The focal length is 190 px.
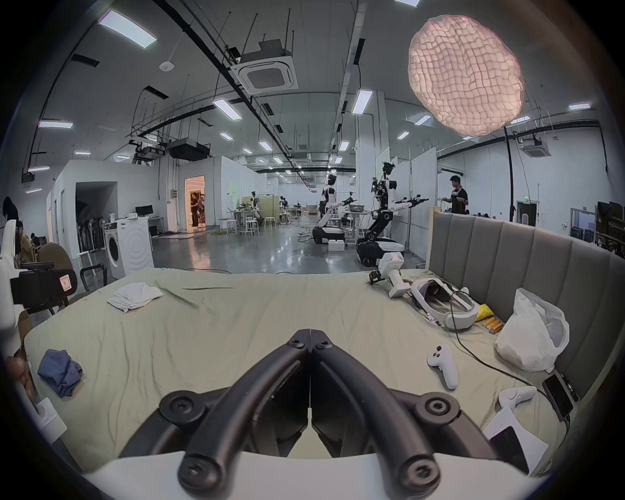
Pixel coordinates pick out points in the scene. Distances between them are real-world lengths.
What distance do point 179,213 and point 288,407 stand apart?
8.141 metres

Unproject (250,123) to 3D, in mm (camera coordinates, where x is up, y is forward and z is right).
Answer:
(4704, 5565, -2327)

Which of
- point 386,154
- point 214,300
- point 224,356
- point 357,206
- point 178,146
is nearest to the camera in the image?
point 224,356

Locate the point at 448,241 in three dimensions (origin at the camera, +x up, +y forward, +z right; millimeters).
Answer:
(48, 780, 694)

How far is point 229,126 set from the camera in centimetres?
553.4

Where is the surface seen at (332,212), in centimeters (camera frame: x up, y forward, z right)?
(84.1, 398.8, 42.3)

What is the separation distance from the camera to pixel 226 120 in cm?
517.7

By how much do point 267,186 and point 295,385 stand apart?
24.612 ft

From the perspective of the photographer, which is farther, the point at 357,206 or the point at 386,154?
the point at 357,206

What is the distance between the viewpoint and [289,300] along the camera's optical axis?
27.58 inches

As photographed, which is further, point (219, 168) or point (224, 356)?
point (219, 168)

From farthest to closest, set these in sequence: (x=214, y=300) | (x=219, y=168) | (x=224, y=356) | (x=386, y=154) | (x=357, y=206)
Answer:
(x=219, y=168) → (x=357, y=206) → (x=386, y=154) → (x=214, y=300) → (x=224, y=356)

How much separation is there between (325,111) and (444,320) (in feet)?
22.956

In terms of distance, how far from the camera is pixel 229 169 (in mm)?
6316

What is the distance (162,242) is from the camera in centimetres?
437.3

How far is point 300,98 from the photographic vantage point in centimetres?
487.4

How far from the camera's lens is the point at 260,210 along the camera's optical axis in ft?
21.746

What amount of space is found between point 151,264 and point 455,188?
19.376 feet

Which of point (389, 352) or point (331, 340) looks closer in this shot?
point (389, 352)

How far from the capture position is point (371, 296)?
28.46 inches

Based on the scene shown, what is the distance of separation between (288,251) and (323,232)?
0.902 meters

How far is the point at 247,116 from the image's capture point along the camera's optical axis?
5.024m

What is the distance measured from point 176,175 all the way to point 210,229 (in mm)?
2783
